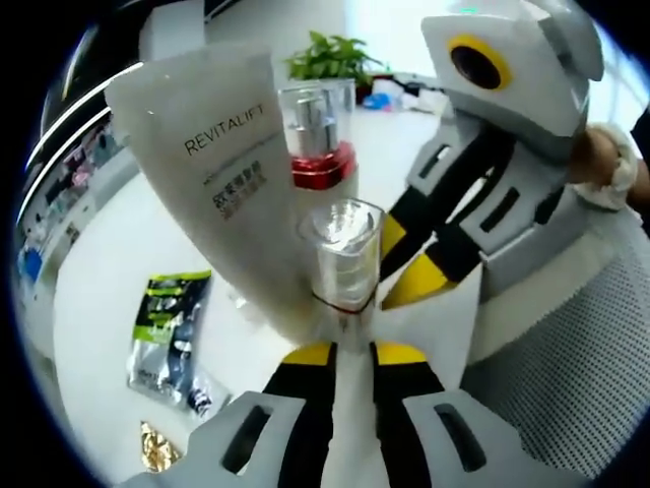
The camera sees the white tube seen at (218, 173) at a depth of 4.8 centimetres.
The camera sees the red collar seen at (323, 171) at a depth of 9.1 centimetres.
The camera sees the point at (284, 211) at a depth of 7.9 centimetres.
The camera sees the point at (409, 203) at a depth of 11.7 centimetres.
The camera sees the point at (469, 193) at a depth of 29.7 centimetres.
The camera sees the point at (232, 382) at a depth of 13.5 centimetres.
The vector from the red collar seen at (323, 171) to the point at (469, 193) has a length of 29.8 centimetres.
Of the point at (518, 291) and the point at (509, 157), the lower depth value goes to the point at (509, 157).
